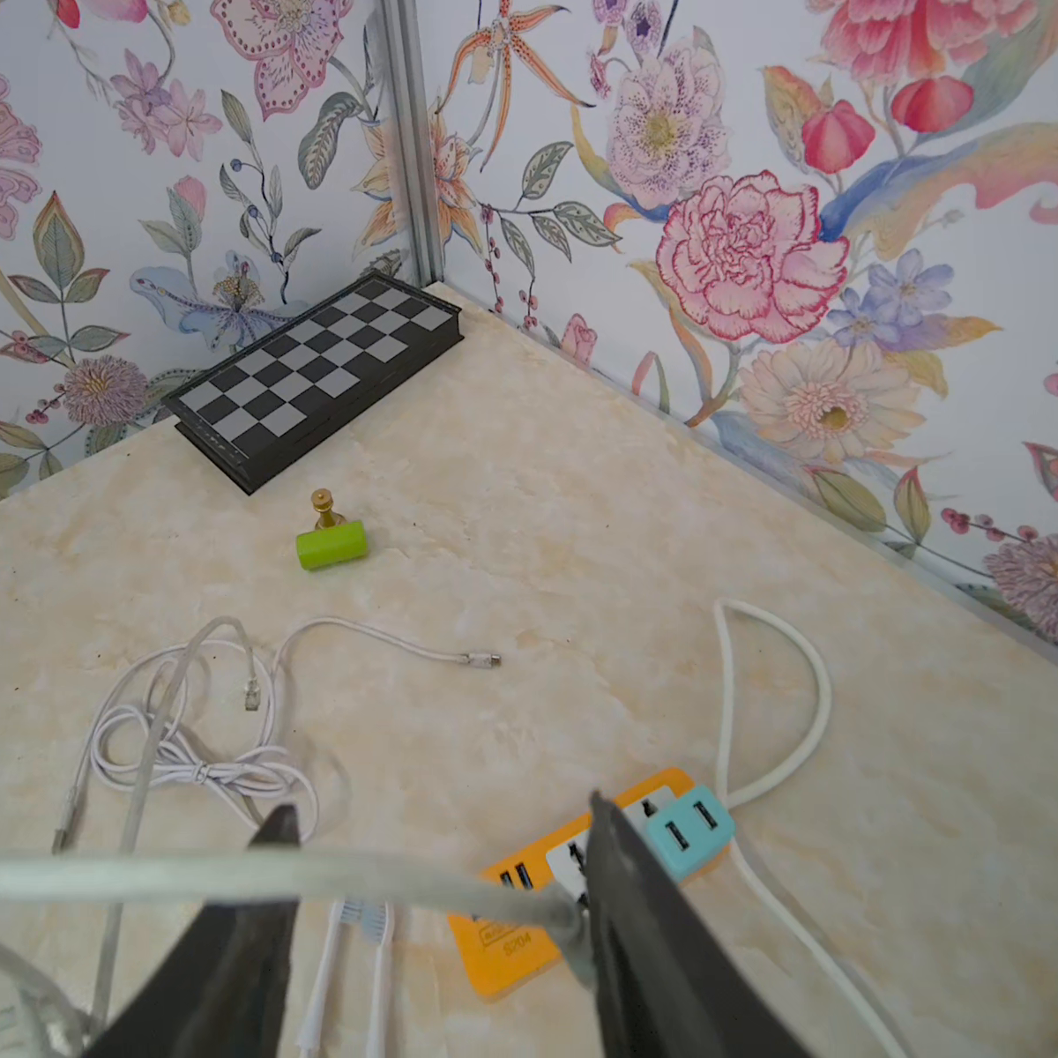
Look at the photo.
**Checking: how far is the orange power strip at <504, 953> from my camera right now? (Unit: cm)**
30.4 centimeters

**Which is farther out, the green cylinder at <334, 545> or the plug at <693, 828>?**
the green cylinder

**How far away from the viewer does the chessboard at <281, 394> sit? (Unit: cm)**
62.9 centimeters

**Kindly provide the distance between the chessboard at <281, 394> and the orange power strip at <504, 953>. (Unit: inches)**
19.8 inches

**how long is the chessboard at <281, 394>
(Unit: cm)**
31.7 centimeters

